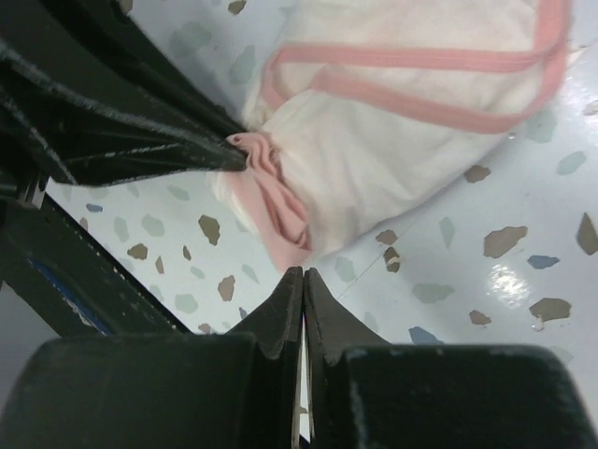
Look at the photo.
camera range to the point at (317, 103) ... 16.2 cm
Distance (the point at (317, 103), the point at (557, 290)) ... 13.7 cm
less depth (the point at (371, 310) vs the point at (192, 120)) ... the point at (192, 120)
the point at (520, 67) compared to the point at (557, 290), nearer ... the point at (520, 67)
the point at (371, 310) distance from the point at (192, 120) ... 13.4 cm
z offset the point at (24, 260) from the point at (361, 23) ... 15.4 cm
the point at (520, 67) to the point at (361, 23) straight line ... 6.5 cm
